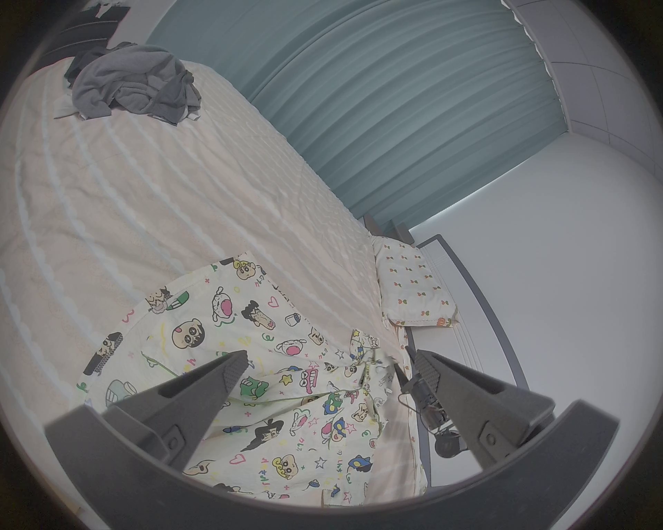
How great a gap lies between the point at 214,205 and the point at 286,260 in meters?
0.206

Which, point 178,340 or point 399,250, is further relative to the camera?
point 399,250

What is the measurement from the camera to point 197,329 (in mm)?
200

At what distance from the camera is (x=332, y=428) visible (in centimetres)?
26.2

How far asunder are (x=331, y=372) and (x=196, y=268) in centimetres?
31.6

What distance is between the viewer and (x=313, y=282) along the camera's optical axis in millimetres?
475

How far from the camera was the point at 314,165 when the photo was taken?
128.3cm

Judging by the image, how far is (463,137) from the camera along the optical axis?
3.272 feet

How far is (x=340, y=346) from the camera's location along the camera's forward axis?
429 mm

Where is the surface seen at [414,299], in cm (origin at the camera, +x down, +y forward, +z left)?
(16.3, 78.4, -39.7)

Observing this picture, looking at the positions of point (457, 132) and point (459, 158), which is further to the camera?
point (459, 158)

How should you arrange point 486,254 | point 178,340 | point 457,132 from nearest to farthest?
point 178,340 < point 486,254 < point 457,132

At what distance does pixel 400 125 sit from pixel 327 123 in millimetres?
523

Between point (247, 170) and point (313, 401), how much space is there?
608mm

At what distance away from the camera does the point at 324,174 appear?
132.8 centimetres

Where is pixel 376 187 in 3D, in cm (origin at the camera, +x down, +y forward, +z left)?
(-63.1, 136.1, -37.3)

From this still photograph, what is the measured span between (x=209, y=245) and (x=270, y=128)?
0.909 m

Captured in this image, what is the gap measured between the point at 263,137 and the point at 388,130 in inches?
35.69

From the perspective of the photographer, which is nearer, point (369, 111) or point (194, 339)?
point (194, 339)

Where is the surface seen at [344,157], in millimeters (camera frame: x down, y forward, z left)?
(-812, 1229, -110)

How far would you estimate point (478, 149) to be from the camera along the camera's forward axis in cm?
102.7

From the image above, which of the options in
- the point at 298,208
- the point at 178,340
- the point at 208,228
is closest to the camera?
the point at 178,340

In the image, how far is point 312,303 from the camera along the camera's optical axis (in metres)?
0.430
